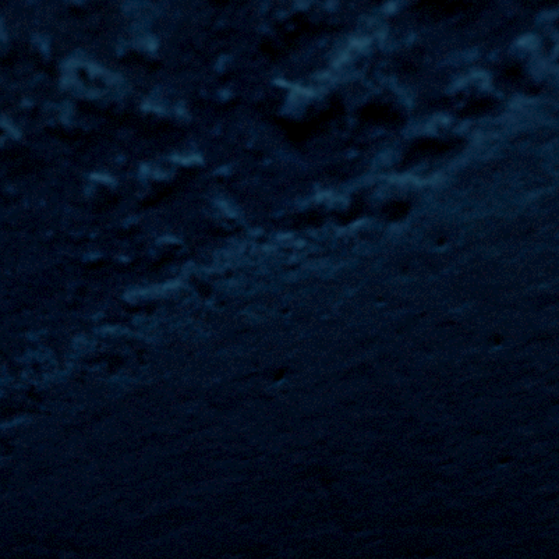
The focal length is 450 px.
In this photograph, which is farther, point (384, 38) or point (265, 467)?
point (265, 467)

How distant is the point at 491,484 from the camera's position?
51 centimetres

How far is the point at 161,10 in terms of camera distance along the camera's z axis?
25 centimetres

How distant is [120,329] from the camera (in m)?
0.35

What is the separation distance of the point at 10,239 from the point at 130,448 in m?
0.22

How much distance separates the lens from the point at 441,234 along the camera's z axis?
357mm

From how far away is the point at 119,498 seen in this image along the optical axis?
17.4 inches

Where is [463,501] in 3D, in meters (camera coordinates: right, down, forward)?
(0.19, 0.23, 0.52)

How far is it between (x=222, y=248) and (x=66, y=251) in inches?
4.6

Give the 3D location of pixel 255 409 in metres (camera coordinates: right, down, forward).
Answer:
(-0.02, 0.12, 0.41)

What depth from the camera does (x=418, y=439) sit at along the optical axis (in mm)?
461

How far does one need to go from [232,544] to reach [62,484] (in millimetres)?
196

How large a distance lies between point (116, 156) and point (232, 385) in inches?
8.5

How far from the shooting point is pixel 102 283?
12.9 inches

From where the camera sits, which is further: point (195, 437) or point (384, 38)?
point (195, 437)

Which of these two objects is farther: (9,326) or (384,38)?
(9,326)

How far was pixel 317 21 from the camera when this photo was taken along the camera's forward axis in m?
0.27

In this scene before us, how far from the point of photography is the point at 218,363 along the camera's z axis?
1.25 ft

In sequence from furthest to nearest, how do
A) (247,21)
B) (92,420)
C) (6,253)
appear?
(92,420)
(6,253)
(247,21)

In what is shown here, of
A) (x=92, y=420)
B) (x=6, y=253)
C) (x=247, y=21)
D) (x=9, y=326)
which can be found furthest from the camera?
(x=92, y=420)

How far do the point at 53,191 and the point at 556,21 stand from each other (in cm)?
34

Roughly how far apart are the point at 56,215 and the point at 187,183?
10 cm

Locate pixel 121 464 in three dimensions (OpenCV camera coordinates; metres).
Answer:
(-0.15, 0.18, 0.42)
